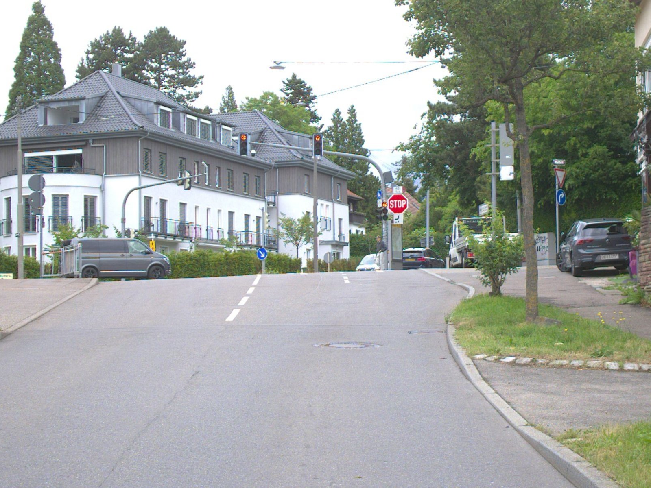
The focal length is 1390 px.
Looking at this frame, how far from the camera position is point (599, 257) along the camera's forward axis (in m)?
35.5

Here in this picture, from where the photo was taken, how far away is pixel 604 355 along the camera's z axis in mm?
14834

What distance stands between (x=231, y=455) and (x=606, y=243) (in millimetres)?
27247

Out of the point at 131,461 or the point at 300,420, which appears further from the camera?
the point at 300,420

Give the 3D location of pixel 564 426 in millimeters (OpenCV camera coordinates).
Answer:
(1805, 1375, 10581)

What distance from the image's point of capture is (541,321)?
1854 centimetres

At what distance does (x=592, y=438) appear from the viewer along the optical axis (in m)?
9.38

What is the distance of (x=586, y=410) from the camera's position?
1142 centimetres

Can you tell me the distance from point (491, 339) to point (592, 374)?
2892 millimetres

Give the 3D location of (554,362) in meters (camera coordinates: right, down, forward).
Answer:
(2.37, 1.22, 14.45)

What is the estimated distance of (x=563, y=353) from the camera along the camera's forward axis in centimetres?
1469

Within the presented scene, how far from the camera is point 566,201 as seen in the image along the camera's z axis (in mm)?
56267

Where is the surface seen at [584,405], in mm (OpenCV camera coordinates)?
(2176, 1349, 11751)

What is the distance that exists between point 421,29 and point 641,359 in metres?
6.92

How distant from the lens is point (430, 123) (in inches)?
2862

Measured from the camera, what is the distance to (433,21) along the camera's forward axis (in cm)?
1704

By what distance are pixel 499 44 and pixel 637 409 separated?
686 centimetres

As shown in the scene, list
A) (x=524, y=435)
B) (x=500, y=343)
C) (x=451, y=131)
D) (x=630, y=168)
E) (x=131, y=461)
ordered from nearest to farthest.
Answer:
(x=131, y=461) < (x=524, y=435) < (x=500, y=343) < (x=630, y=168) < (x=451, y=131)

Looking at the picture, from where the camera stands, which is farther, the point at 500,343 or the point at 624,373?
the point at 500,343

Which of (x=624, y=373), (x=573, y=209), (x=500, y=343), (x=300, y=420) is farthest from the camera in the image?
(x=573, y=209)

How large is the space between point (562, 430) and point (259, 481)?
2.89 meters

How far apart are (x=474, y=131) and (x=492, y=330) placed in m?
51.3

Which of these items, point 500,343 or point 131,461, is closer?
point 131,461
